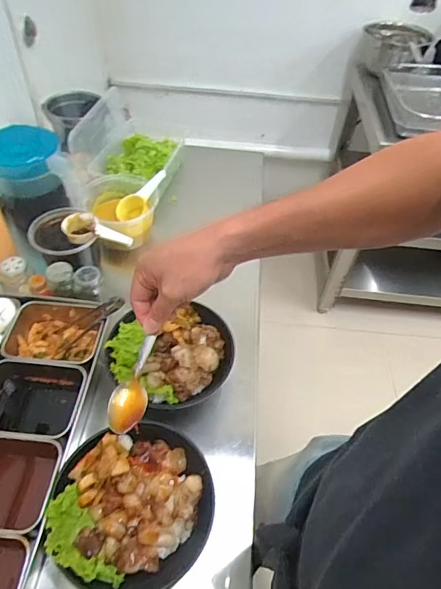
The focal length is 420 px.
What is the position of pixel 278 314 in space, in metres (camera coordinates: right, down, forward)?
(0.229, 0.080, 1.662)

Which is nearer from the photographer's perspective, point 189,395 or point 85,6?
point 189,395

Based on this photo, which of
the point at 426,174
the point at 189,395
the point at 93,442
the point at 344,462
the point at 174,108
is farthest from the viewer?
the point at 174,108

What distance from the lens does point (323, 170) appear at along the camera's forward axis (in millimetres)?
1727

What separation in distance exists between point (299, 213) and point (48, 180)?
21.40 inches

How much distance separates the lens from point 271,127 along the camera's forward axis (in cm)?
169.5

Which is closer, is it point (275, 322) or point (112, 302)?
point (112, 302)

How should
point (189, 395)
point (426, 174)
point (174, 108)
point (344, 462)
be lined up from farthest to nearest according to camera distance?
point (174, 108) → point (189, 395) → point (426, 174) → point (344, 462)

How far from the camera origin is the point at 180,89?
155.8 centimetres

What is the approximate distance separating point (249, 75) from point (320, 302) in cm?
91.6

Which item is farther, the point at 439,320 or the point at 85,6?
the point at 439,320

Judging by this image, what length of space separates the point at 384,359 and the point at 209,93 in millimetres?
1281

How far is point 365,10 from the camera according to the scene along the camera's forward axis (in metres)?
1.354

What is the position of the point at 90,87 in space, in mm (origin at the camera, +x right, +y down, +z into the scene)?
(-486, -771, 1567)

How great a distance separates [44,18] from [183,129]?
57.2 centimetres

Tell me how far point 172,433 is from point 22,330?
12.30 inches

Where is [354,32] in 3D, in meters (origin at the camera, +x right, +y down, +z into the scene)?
(0.474, -0.923, 1.482)

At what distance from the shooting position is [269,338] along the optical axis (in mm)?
1707

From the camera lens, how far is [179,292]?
1.345 ft

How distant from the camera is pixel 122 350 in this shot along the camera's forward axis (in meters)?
0.589

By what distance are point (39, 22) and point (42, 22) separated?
0.011 m

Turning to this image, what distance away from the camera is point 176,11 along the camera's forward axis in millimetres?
1215

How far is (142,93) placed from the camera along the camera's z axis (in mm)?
1533
